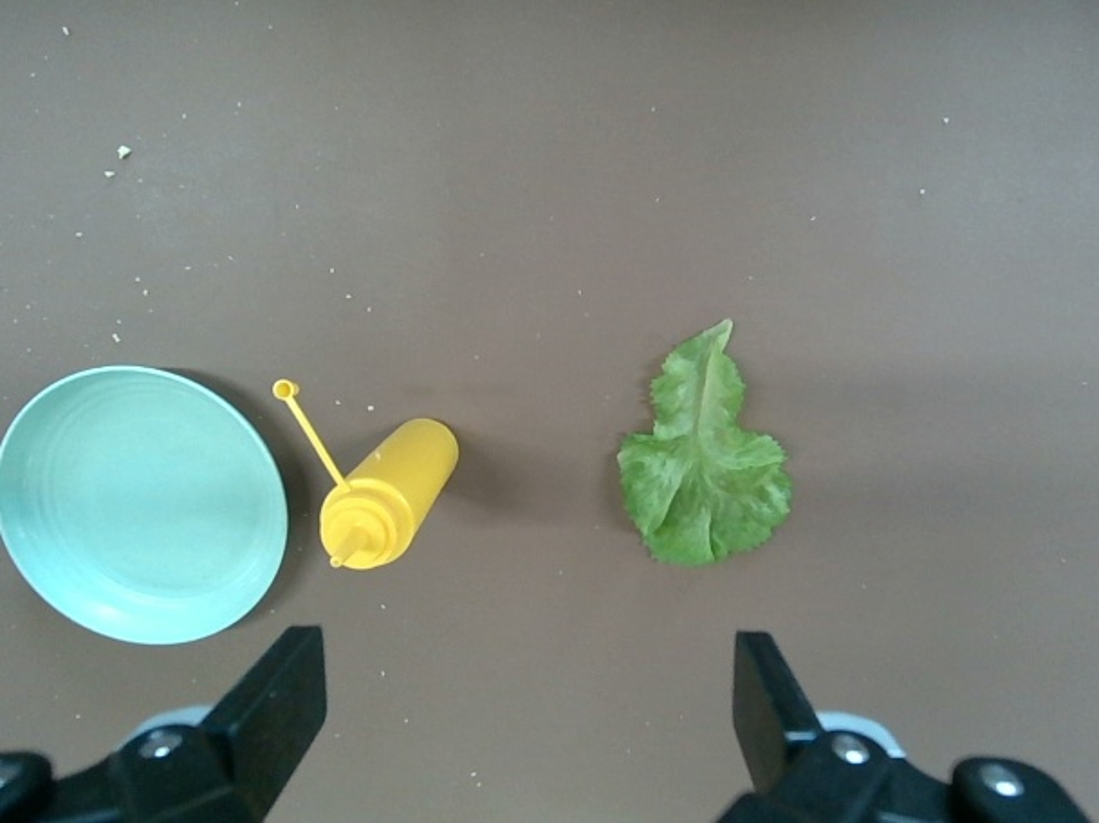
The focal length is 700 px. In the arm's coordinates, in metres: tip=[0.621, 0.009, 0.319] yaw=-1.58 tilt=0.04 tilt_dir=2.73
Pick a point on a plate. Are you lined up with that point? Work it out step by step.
Plate: pixel (147, 515)
Spot straight below the gripper: (569, 408)
Offset right in the picture: about -0.299 m
Offset up in the picture: about -0.072 m
Picture right, in the arm's axes = (cos(yaw), sin(yaw)) = (cos(-1.58), sin(-1.58)) = (-0.009, -1.000)
Picture up, in the arm's axes = (-sin(yaw), cos(yaw)) = (1.000, -0.009)
Move = offset right * picture right + offset up * picture up = -0.299 * (-0.009, -1.000) + (-0.072) * (1.000, -0.009) = (-0.069, 0.300) m
Goal = tip + move = (0.621, 0.009) + (-0.069, 0.300) = (0.552, 0.309) m
Distance to move = sqrt((-0.069)^2 + 0.300^2) = 0.308 m
Lined up (within 0.02 m)? 0.308 >= 0.02, so no
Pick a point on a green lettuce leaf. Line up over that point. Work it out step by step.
Green lettuce leaf: pixel (704, 480)
Spot straight below the gripper: (569, 408)
Offset right in the picture: about 0.092 m
Offset up in the picture: about -0.049 m
Picture right, in the arm's axes = (cos(yaw), sin(yaw)) = (cos(-1.58), sin(-1.58)) = (-0.009, -1.000)
Picture up, in the arm's axes = (-sin(yaw), cos(yaw)) = (1.000, -0.009)
Move = offset right * picture right + offset up * picture up = 0.092 * (-0.009, -1.000) + (-0.049) * (1.000, -0.009) = (-0.050, -0.092) m
Goal = tip + move = (0.621, 0.009) + (-0.050, -0.092) = (0.571, -0.083) m
Distance to move = sqrt((-0.050)^2 + (-0.092)^2) = 0.105 m
Lined up to begin with (within 0.02 m)? 0.105 >= 0.02, so no
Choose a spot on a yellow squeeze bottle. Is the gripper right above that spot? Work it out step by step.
Yellow squeeze bottle: pixel (374, 508)
Spot straight below the gripper: (569, 408)
Offset right in the picture: about -0.091 m
Offset up in the picture: about -0.022 m
Picture right, in the arm's axes = (cos(yaw), sin(yaw)) = (cos(-1.58), sin(-1.58)) = (-0.009, -1.000)
Picture up, in the arm's axes = (-sin(yaw), cos(yaw)) = (1.000, -0.009)
Move = offset right * picture right + offset up * picture up = -0.091 * (-0.009, -1.000) + (-0.022) * (1.000, -0.009) = (-0.021, 0.091) m
Goal = tip + move = (0.621, 0.009) + (-0.021, 0.091) = (0.600, 0.100) m
Distance to move = sqrt((-0.021)^2 + 0.091^2) = 0.093 m
Lined up (within 0.02 m)? 0.093 >= 0.02, so no
